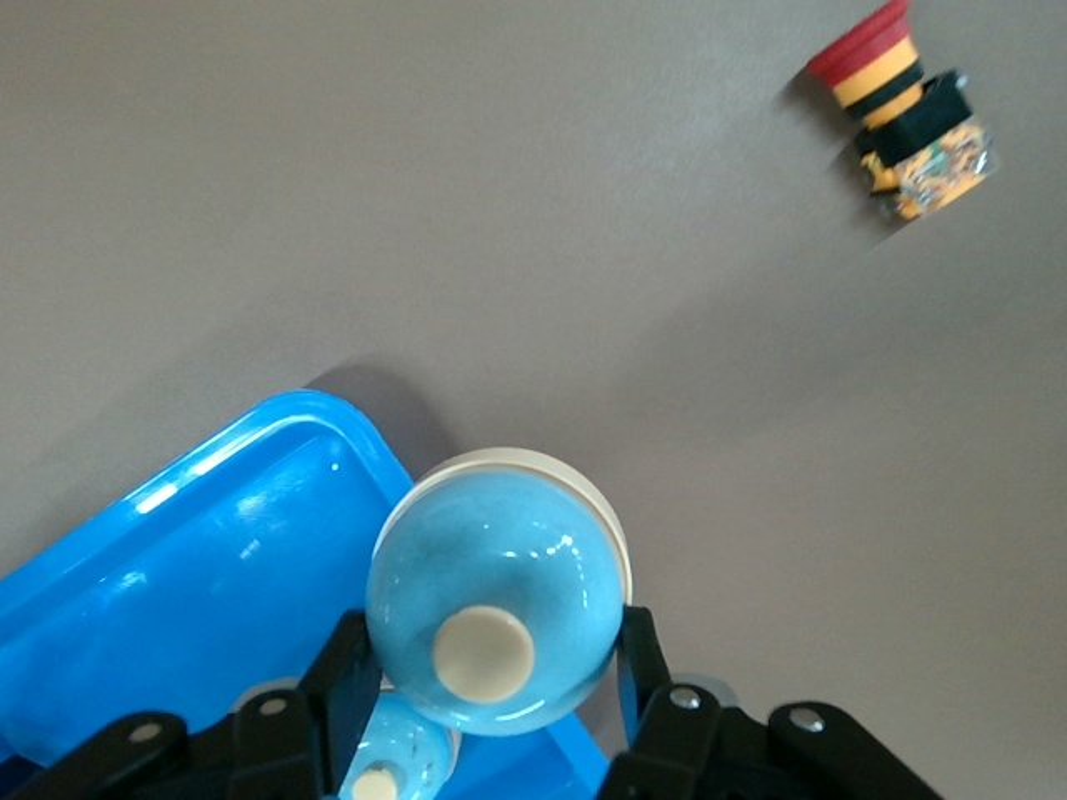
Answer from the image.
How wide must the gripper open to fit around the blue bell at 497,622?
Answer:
The width across the blue bell at 497,622 works out to 5.5 centimeters.
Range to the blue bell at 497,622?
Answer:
The depth of the blue bell at 497,622 is 12.3 centimeters.
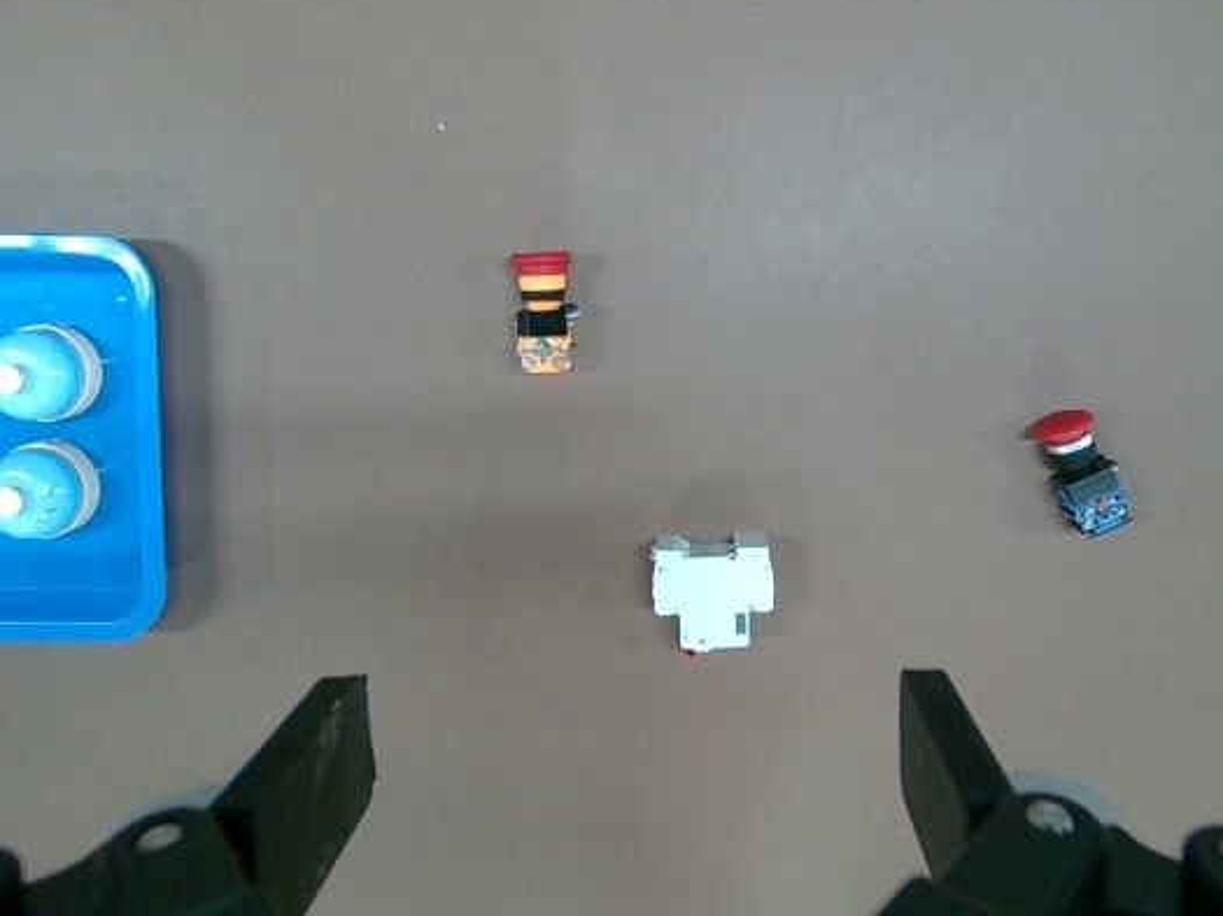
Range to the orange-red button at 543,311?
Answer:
The depth of the orange-red button at 543,311 is 57.1 centimeters.
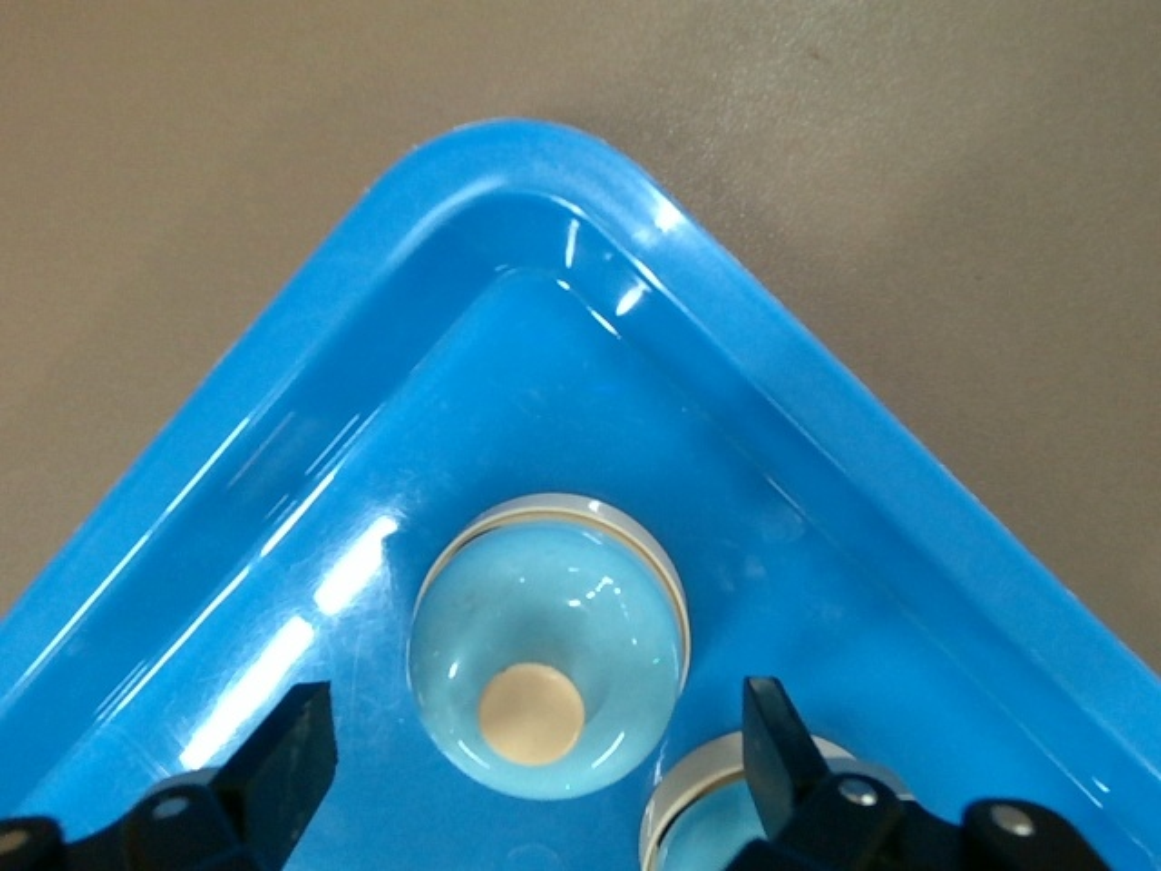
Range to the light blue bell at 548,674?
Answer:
The depth of the light blue bell at 548,674 is 13.4 centimeters.
